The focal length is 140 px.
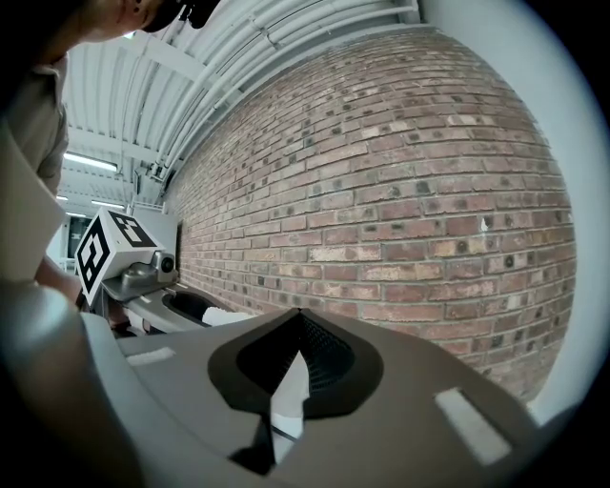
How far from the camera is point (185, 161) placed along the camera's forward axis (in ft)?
6.067

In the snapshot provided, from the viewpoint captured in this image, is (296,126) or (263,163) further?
(263,163)

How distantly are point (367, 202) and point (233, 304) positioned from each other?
822mm

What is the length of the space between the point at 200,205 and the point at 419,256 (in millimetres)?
1484

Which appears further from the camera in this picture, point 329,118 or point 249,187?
point 249,187

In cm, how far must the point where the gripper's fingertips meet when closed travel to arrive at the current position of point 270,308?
55.7

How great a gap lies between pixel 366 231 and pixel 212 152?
1.547 metres

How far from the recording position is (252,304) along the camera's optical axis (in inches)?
25.56

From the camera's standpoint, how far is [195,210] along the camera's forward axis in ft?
3.827

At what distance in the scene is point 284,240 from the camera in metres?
0.574

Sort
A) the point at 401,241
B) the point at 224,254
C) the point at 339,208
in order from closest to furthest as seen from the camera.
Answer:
the point at 401,241
the point at 339,208
the point at 224,254

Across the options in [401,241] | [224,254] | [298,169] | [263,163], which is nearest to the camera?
[401,241]

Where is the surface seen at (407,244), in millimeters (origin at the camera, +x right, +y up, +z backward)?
(298, -14, -351)

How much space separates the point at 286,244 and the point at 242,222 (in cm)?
32.4

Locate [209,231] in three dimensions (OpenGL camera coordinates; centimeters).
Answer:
(-67.6, 6.2, -95.4)

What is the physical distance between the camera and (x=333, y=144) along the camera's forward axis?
0.494 metres

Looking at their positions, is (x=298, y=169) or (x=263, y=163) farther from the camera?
(x=263, y=163)

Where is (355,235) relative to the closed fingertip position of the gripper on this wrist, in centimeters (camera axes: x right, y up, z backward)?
(17.7, 6.4, -32.5)

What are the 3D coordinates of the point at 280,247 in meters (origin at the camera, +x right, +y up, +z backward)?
(-0.084, -0.032, -0.583)

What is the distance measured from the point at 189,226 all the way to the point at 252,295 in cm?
114.1

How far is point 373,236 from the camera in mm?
404

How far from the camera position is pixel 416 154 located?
1.112ft

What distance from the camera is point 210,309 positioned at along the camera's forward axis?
0.117 m

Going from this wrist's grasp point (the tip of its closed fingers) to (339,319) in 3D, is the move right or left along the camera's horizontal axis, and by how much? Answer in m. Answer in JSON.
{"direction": "right", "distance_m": 0.032}

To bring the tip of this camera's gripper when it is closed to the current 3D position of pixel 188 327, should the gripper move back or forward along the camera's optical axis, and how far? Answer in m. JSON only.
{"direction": "back", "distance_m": 0.024}

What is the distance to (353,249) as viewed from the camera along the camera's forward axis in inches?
17.00

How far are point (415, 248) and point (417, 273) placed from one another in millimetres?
69
